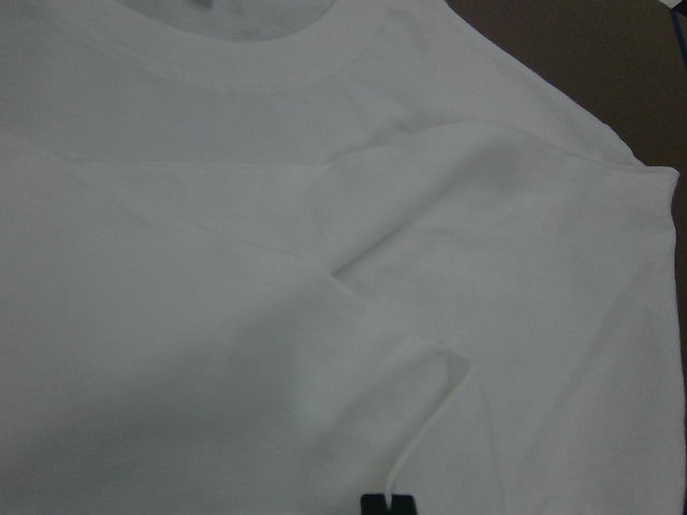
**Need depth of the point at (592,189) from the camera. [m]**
0.298 meters.

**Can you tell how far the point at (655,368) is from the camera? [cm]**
24.7 centimeters.

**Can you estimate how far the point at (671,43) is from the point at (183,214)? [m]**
0.446 meters.

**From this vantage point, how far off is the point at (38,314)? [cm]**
15.4 centimeters.

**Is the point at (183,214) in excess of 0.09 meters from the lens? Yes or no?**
Yes.

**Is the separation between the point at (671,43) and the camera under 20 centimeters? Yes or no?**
No.

